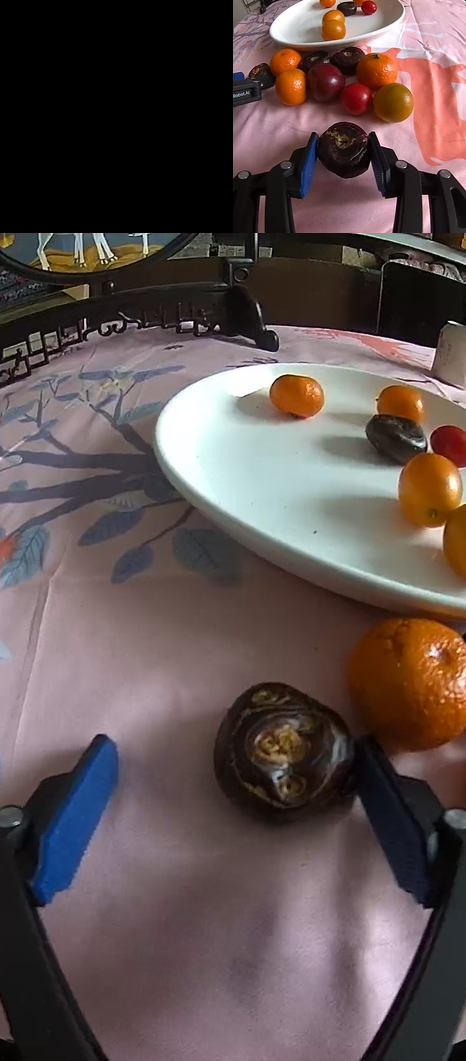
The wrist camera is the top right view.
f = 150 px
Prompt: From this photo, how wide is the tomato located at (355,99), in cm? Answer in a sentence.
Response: Side to side, the width of the tomato located at (355,99) is about 2.9 cm.

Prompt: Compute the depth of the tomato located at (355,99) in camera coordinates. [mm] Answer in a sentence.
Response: The camera is separated from the tomato located at (355,99) by 134 mm.

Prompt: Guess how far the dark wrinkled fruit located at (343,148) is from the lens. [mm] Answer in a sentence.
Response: The dark wrinkled fruit located at (343,148) appears at a camera distance of 103 mm.

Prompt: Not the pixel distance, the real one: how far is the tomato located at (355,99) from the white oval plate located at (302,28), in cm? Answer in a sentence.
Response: As the crow flies, the tomato located at (355,99) to the white oval plate located at (302,28) is 21.4 cm.

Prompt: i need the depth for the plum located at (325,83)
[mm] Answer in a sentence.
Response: The plum located at (325,83) appears at a camera distance of 146 mm.

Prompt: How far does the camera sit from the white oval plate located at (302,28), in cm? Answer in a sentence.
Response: The z-distance from the camera to the white oval plate located at (302,28) is 26.8 cm.

